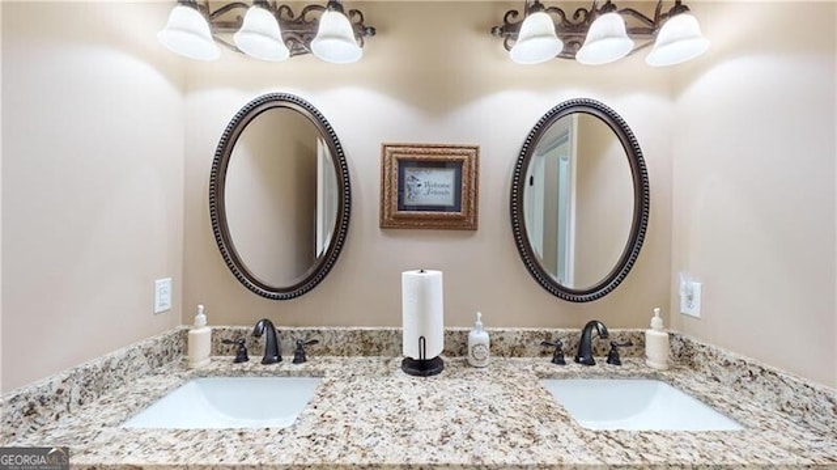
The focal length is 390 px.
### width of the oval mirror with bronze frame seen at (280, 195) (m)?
0.47 meters

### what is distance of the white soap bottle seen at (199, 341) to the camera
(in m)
1.25 meters

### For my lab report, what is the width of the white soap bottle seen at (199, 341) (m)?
0.07 meters

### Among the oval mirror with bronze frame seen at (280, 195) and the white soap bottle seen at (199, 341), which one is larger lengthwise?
The oval mirror with bronze frame

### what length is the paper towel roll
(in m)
0.26 meters

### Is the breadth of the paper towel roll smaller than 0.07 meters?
No

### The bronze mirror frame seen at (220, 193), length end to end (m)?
0.69 meters

